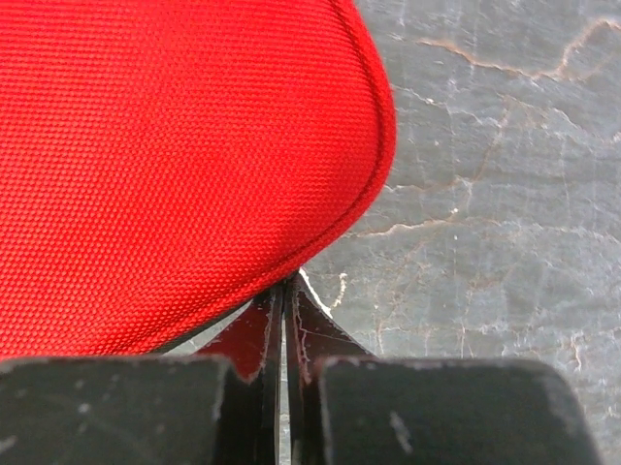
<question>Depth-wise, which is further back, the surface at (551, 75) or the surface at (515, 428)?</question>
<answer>It would be the surface at (551, 75).</answer>
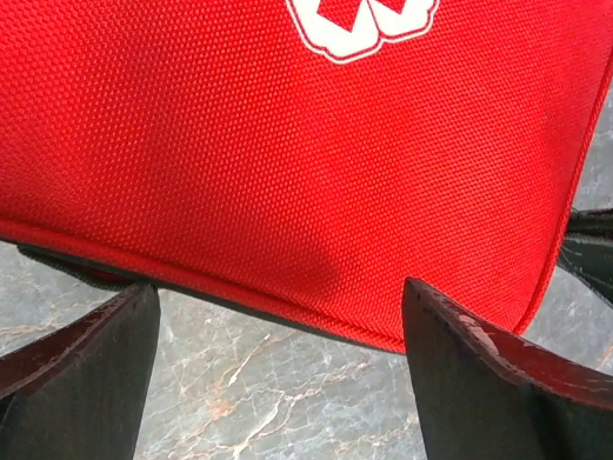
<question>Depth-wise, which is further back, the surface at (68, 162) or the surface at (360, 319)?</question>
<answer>It would be the surface at (360, 319).</answer>
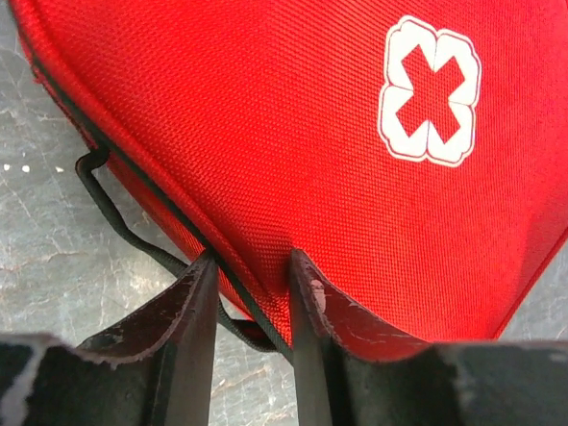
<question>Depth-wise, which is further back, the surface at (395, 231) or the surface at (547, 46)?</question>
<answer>It would be the surface at (547, 46).</answer>
